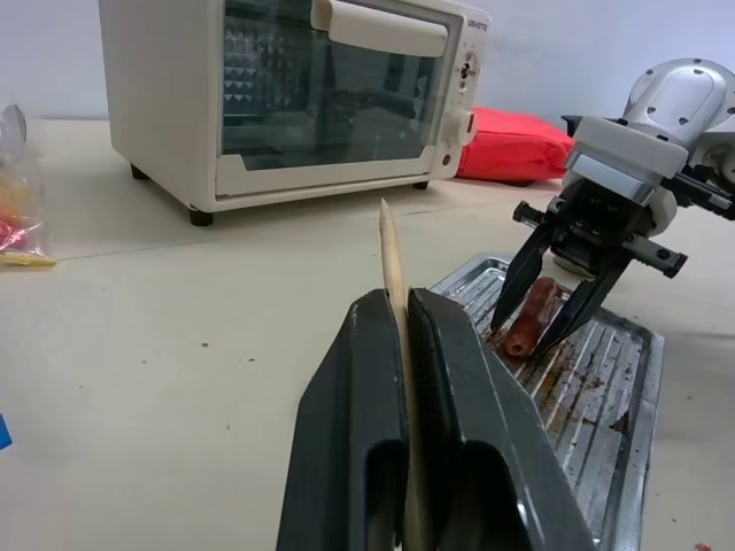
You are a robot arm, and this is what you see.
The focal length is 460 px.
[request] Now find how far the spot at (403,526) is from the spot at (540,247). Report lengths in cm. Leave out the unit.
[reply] 25.0
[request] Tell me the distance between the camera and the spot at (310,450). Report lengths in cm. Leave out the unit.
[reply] 6.1
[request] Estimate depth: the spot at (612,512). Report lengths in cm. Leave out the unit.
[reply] 17.7
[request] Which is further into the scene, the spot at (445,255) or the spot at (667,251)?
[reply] spot at (445,255)
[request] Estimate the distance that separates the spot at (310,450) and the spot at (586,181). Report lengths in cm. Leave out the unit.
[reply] 24.9
